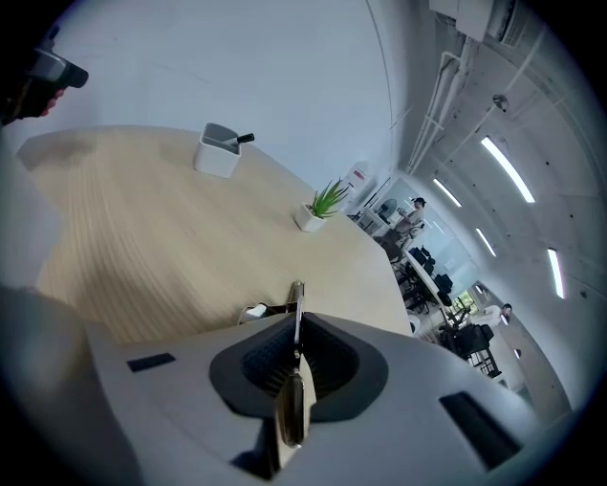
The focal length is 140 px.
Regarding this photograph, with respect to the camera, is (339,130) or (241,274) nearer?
(241,274)

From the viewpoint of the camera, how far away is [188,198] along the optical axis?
186 millimetres

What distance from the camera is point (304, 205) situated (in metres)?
0.32

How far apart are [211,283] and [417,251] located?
15.235ft

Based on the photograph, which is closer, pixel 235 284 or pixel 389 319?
pixel 235 284

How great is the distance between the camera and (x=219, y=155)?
24.6cm

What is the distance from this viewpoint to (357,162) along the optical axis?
2134 mm

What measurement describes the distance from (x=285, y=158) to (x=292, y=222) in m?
1.03

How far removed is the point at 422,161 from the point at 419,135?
1.68 m

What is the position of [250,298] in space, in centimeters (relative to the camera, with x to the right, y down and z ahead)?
(-5.7, 6.0, 14.7)

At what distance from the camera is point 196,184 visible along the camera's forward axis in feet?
0.72

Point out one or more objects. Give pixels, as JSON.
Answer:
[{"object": "clip", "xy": [296, 320]}]

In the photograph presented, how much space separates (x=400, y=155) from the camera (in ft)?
12.07

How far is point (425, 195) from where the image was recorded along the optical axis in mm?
3606

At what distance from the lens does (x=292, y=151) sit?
1101mm

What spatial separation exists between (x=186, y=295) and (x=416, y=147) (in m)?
4.69

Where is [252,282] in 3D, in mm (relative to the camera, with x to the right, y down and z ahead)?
(-60, 47, 162)

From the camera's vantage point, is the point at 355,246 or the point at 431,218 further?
the point at 431,218
